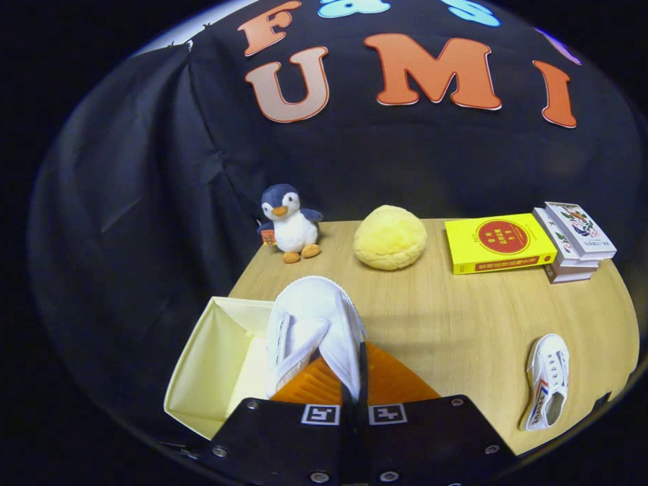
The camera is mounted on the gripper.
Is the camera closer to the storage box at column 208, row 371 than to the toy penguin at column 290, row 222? yep
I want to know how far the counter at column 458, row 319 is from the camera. 34.3cm
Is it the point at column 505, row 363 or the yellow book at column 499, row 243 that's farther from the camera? the yellow book at column 499, row 243
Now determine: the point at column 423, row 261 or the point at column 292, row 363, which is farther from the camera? the point at column 423, row 261
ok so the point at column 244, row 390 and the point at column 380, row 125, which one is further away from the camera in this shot the point at column 380, row 125
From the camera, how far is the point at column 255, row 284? 59.0cm
